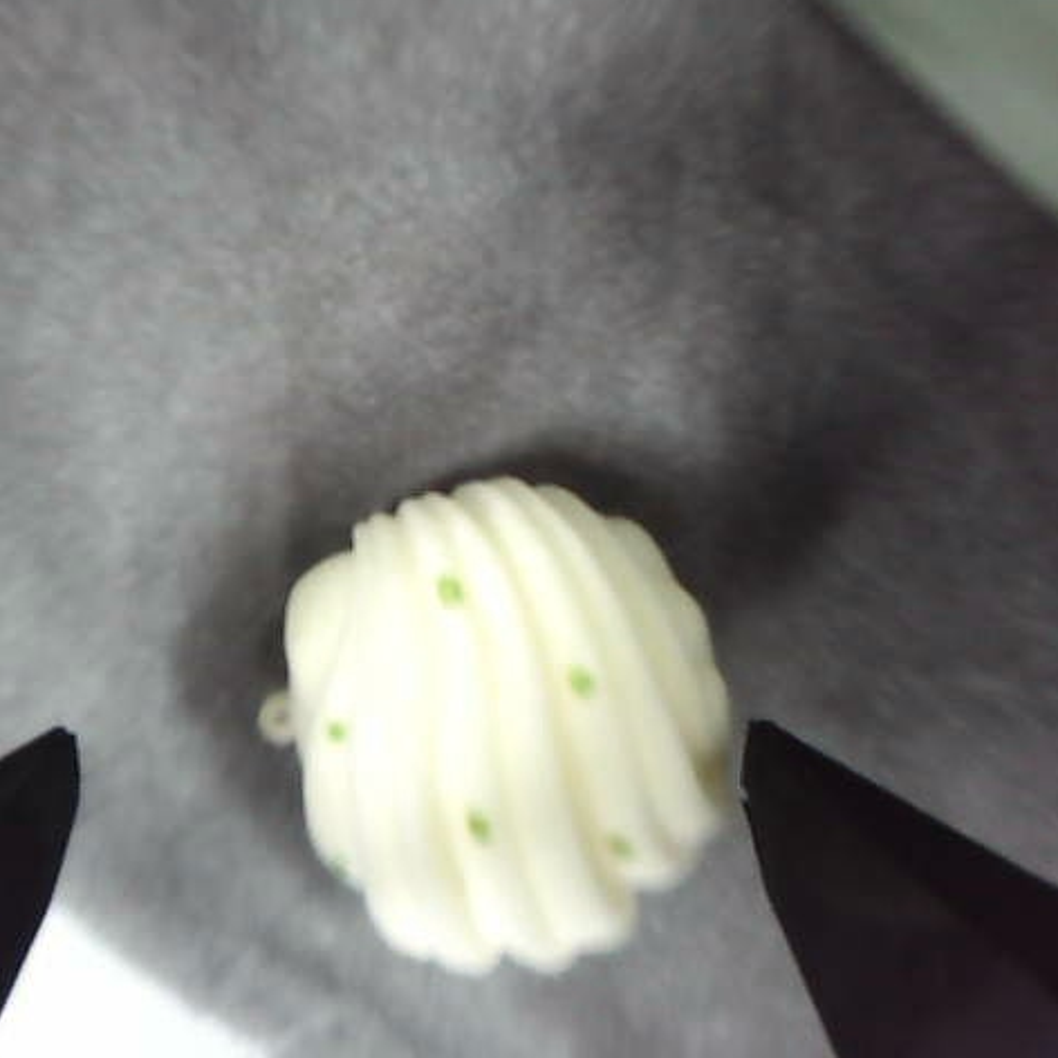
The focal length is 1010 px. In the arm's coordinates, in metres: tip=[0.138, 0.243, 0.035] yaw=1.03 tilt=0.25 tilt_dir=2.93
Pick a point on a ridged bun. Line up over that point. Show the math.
Ridged bun: at (505, 711)
Spot straight below the gripper: (418, 759)
Gap right in the image ≈ 0.010 m
Gap up in the image ≈ 0.012 m
Image right, in the arm's axes = (cos(yaw), sin(yaw)) = (cos(1.03), sin(1.03)) = (0.515, 0.857)
Image up, in the arm's axes = (-sin(yaw), cos(yaw)) = (-0.857, 0.515)
Move = gap right × image right + gap up × image up = 0.010 × (0.515, 0.857) + 0.012 × (-0.857, 0.515) = (-0.005, 0.015) m
Goal = tip + move = (0.138, 0.243) + (-0.005, 0.015) = (0.133, 0.258) m
Length of the move = √((-0.005)² + 0.015²) = 0.016 m
Lined up to begin with (within 0.02 m)? 0.016 < 0.02, so yes
